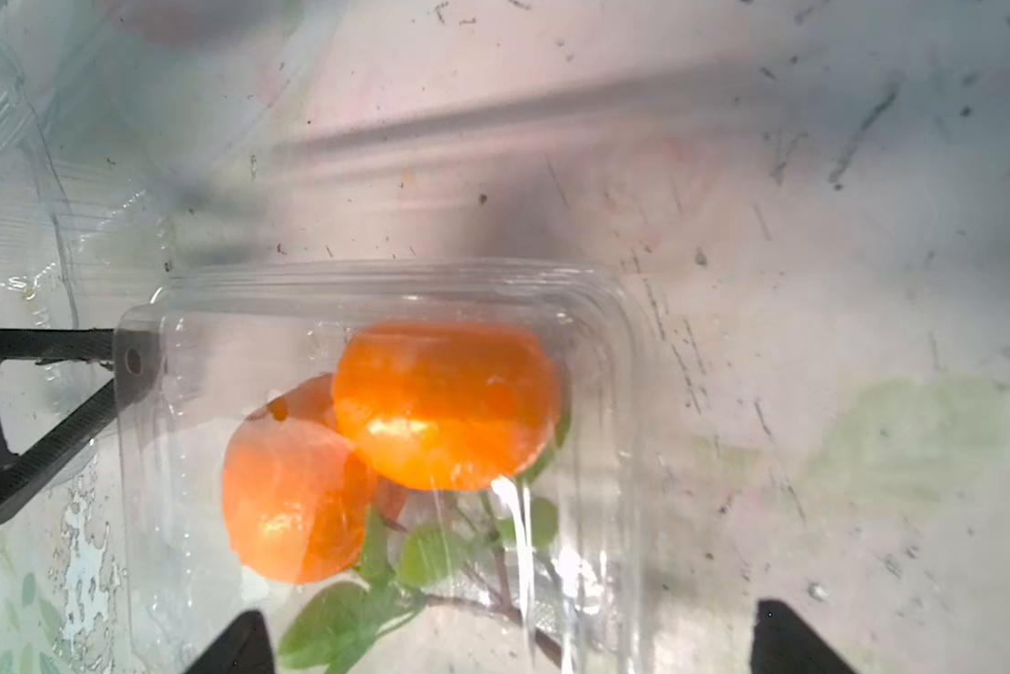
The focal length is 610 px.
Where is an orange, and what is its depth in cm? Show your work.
Position in the image: (443, 392)
Edges: (334, 404), (559, 409)
Apparent size = sqrt((559 - 334)**2 + (409 - 404)**2) = 225 px
Physical size ~ 6.4 cm
Distance from the camera = focal length * physical size / apparent size = 610 * 6.4 / 225 = 17.4 cm
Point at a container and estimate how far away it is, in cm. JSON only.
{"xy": [479, 609], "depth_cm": 21.6}
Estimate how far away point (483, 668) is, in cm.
21.7
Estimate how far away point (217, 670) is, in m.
0.079
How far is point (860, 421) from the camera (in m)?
0.156
